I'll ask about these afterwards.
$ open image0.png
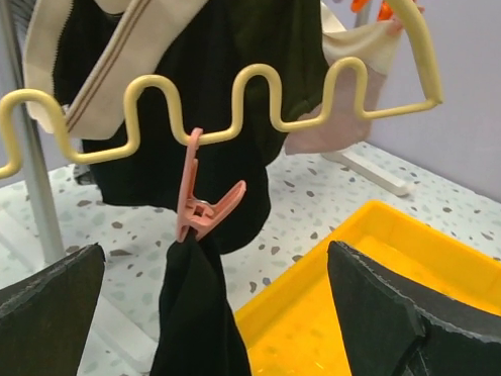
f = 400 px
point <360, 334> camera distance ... 0.112 m
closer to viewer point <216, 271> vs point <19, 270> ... point <216, 271>
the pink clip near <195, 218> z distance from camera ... 0.198 m
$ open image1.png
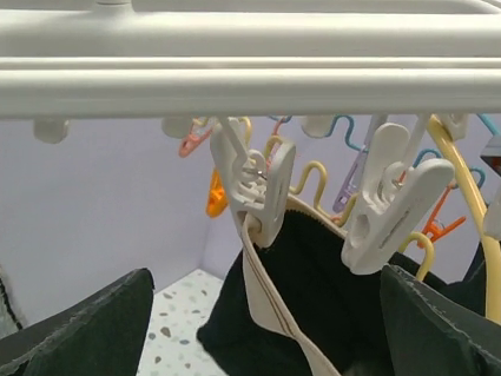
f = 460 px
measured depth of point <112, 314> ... 0.115 m
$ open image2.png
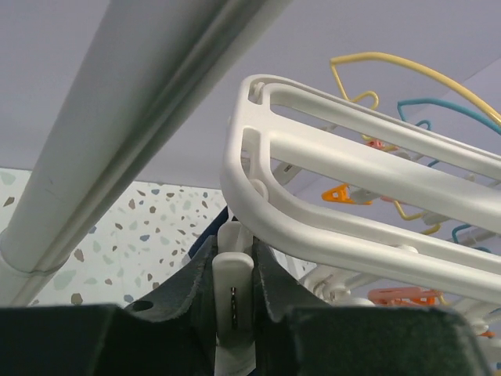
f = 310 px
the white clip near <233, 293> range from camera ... 0.107 m
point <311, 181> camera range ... 0.875 m
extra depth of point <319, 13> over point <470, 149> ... 0.163 m
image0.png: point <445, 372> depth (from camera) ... 0.069 m
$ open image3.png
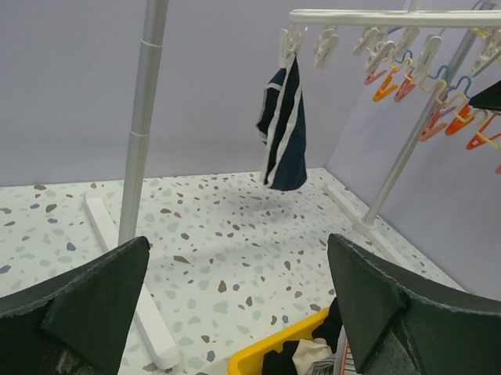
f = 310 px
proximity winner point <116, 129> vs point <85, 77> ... point <85, 77>
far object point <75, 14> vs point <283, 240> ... point <283, 240>
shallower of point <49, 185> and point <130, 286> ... point <130, 286>
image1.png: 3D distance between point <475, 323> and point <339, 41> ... 0.114 m
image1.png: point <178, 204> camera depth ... 0.809 m
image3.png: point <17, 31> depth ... 0.459 m
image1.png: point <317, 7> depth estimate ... 0.203 m
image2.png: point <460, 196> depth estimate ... 0.166 m
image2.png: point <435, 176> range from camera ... 0.171 m
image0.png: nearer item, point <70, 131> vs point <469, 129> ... point <70, 131>
